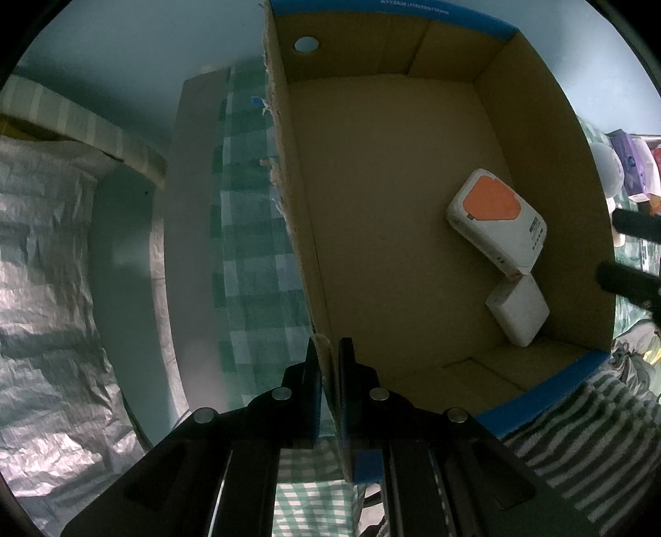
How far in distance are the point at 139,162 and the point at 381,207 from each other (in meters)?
0.314

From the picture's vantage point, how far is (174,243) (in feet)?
0.646

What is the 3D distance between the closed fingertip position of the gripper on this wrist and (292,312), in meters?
0.074

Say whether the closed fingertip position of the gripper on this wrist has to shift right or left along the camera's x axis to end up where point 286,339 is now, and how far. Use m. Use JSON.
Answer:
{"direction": "left", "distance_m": 0.033}

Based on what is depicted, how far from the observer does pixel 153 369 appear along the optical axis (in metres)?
0.407

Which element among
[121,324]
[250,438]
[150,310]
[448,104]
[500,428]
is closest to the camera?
[250,438]

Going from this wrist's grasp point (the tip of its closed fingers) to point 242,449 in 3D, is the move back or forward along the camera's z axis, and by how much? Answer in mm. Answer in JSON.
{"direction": "back", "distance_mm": 79}

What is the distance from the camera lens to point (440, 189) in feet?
0.632

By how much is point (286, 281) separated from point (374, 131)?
5.85 inches

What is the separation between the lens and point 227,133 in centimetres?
19.6

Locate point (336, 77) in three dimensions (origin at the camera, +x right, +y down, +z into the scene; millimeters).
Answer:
(8, -193, 189)

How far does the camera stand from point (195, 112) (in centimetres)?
19.5

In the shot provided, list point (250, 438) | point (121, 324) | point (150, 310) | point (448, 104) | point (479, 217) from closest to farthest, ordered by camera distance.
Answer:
point (250, 438) → point (479, 217) → point (448, 104) → point (121, 324) → point (150, 310)

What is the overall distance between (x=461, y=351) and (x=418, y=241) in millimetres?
104

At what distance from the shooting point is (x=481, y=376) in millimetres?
159

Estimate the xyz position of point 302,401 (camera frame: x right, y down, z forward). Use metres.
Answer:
(-0.008, 0.040, 0.075)

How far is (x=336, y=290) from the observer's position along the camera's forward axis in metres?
0.190

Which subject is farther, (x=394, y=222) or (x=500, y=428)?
(x=394, y=222)

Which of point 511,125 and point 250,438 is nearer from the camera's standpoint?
point 250,438

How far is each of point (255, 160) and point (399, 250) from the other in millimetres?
143

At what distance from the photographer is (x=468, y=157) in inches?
7.62

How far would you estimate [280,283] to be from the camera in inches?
7.81

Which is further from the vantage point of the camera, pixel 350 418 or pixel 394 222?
pixel 394 222

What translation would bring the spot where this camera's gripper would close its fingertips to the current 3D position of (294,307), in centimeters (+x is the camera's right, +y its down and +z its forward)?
(-2.6, -1.0, 6.9)

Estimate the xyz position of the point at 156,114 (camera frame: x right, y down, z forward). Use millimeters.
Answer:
(-275, -262, 273)

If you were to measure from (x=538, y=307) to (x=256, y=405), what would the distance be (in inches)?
9.56

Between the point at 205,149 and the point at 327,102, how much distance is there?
121 millimetres
